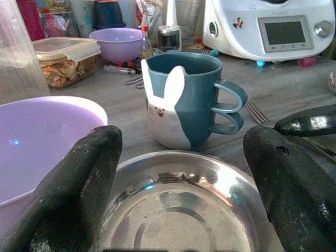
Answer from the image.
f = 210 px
I'd like the distance from the camera to the round steel plate @ 178,210. Reply in plain English. Answer: Looking through the camera, the round steel plate @ 178,210 is about 7.0in away.
For this image, is the surface at 220,165 less than 17in away from the camera? True or false? Answer: true
Which object, the surface at 232,129 or the surface at 32,51, has more distance to the camera? Reply in plain English. Answer: Of the surface at 232,129 and the surface at 32,51, the camera is farther from the surface at 32,51.
Give me the depth of the surface at 161,230. Reply in plain English. Answer: The distance from the camera to the surface at 161,230 is 6.5in.
What's the camera's distance to the surface at 106,13? Reply in plain English. Answer: The camera is separated from the surface at 106,13 by 21.9in.
Compute the depth of the surface at 150,203 in camera coordinates. Reply in plain English. Answer: The distance between the lens and the surface at 150,203 is 7.1in.
What distance is the surface at 64,145 from the camera at? Reply in plain English. Answer: From the lens, the surface at 64,145 is about 8.3in away.
I'd like to know the distance between the surface at 150,203 and the surface at 32,51. Reply in plain English. Answer: Measured in 3D, the distance from the surface at 150,203 to the surface at 32,51 is 10.4in.
